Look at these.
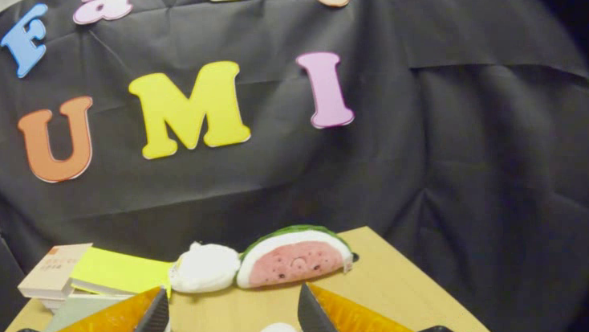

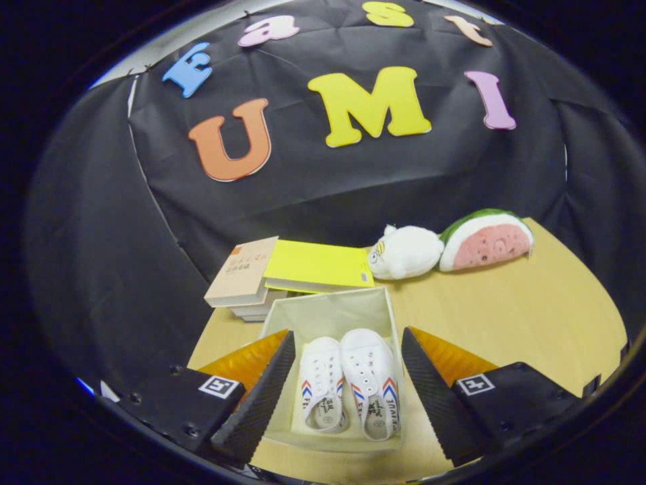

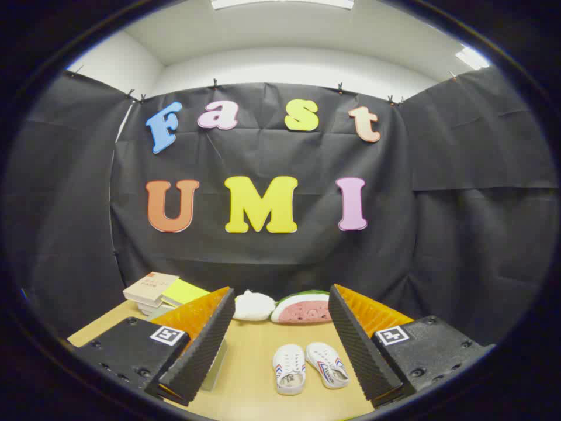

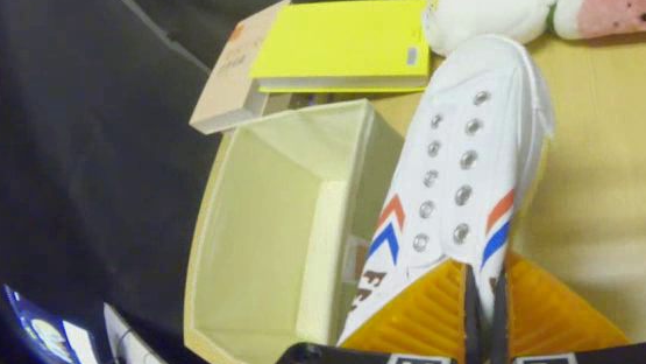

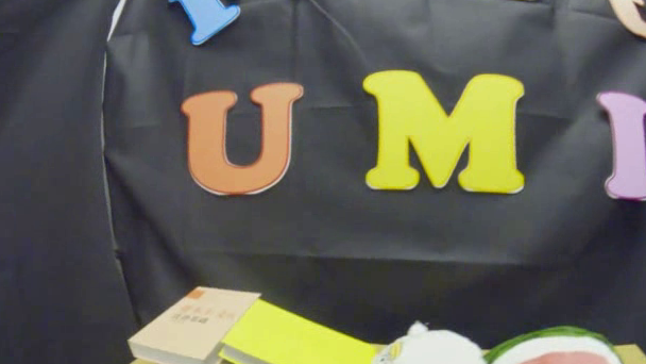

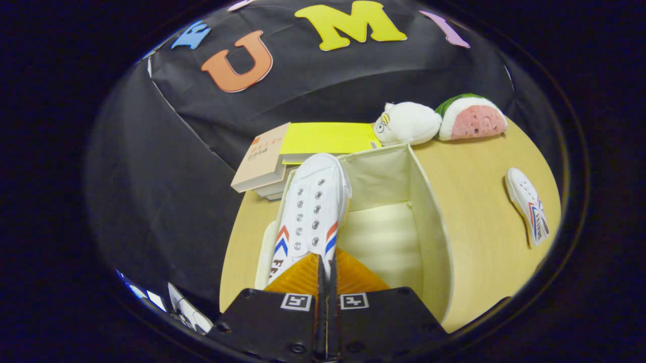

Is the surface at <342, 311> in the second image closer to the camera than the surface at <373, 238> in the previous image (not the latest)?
Yes
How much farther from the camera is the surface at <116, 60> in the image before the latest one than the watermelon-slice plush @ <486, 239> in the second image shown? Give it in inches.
17 inches
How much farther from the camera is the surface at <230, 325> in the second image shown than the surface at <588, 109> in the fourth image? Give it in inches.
8 inches
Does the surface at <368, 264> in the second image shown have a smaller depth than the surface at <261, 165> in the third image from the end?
No
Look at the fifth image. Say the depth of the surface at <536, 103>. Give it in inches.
Approximately 26 inches
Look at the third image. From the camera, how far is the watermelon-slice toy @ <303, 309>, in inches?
Approximately 23 inches
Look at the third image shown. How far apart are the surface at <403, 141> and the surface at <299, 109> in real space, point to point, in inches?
Approximately 26 inches
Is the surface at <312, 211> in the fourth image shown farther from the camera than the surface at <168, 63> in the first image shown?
No
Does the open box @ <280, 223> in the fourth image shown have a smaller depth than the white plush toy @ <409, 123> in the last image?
No
